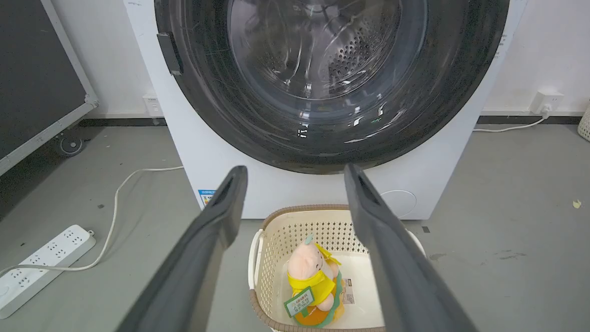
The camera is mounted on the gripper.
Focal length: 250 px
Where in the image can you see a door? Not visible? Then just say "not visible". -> (208, 84)
